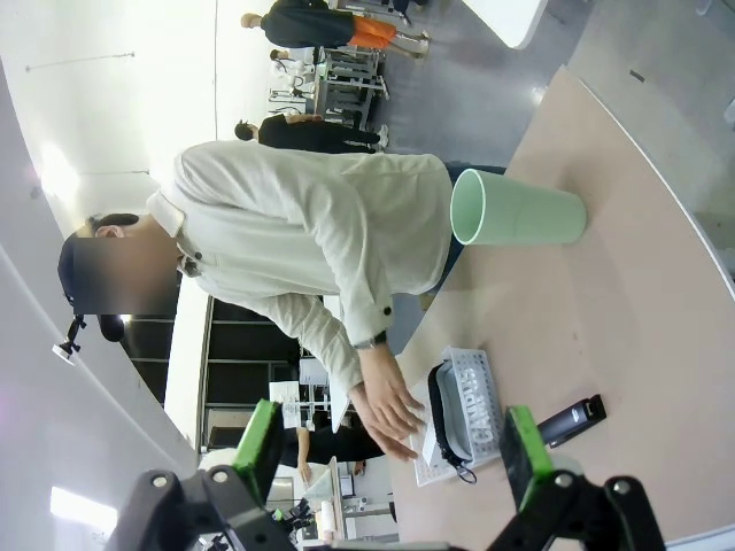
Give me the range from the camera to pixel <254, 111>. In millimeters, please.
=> 5001
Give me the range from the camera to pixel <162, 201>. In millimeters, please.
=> 803
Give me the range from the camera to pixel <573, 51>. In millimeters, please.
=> 1530
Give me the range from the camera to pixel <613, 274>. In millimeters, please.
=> 424
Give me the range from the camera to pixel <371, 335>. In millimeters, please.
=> 727
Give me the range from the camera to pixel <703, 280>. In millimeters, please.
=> 301
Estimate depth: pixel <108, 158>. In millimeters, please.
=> 4790
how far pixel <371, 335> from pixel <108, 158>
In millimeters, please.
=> 5756
